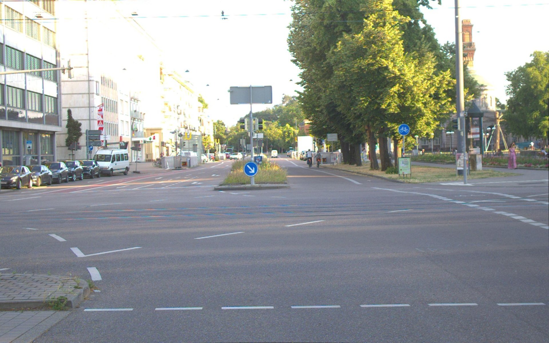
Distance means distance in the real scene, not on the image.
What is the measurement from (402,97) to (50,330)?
49.8 metres

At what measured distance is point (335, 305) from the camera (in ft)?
33.9

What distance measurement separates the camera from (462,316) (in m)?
9.44

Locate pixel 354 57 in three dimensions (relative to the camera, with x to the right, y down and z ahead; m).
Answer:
(5.15, -6.92, 61.97)

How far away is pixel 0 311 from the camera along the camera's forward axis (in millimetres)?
9810

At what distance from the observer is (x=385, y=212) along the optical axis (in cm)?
2324

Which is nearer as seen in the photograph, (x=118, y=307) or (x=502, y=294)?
(x=118, y=307)

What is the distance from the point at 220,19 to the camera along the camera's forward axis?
28.8 m

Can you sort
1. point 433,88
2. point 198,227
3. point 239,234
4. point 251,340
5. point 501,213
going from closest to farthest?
point 251,340 → point 239,234 → point 198,227 → point 501,213 → point 433,88

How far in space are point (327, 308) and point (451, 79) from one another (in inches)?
2054

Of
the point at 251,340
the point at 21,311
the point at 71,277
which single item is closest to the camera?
the point at 251,340

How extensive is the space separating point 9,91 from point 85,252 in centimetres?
6622

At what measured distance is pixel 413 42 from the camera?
66810 mm

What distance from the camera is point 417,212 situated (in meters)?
22.9

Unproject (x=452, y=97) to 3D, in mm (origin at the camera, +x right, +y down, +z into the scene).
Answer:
(11197, -4357, 61054)

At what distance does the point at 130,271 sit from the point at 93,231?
627 centimetres

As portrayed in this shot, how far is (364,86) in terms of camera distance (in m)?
63.0

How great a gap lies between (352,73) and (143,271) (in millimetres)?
47348

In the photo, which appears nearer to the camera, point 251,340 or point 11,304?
point 251,340

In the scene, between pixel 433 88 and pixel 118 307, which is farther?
pixel 433 88

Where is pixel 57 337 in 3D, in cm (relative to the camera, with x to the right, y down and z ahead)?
(-186, 146, 848)

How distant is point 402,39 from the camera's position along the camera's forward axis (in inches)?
2298

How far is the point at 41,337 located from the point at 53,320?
76 cm
